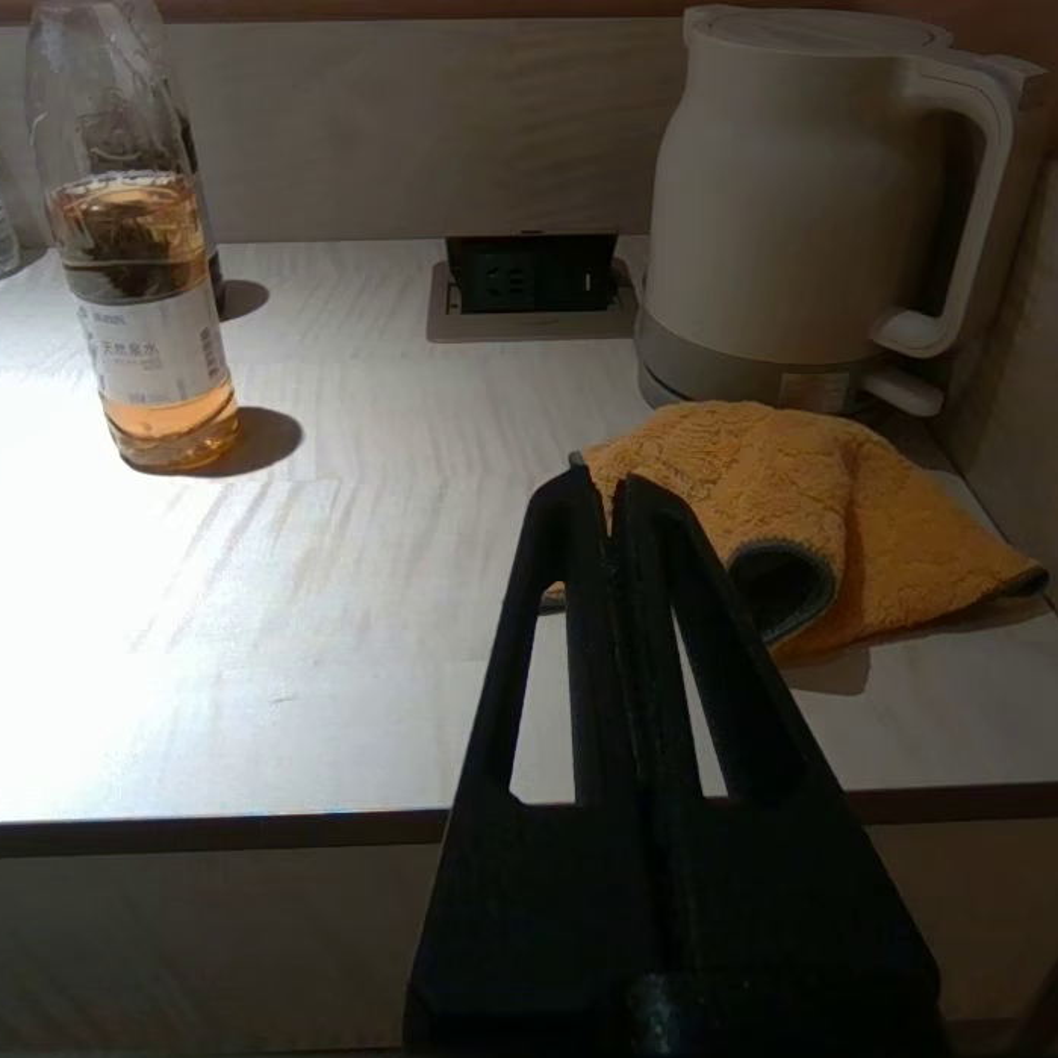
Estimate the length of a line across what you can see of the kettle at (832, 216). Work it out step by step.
True size: about 16.8 cm
Edges: (654, 195), (1015, 239)
Size in pixels = sqrt((1015 - 654)^2 + (239 - 195)^2) = 364 px
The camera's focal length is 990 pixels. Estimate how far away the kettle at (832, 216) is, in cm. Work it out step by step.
Depth = focal length * true size / size in pixels = 990 * 16.8 / 364 = 45.7 cm
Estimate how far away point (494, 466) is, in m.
0.49
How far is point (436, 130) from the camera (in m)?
0.69
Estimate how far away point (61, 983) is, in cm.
36.5
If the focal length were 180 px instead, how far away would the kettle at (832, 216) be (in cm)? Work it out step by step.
Depth = focal length * true size / size in pixels = 180 * 16.8 / 364 = 8.3 cm
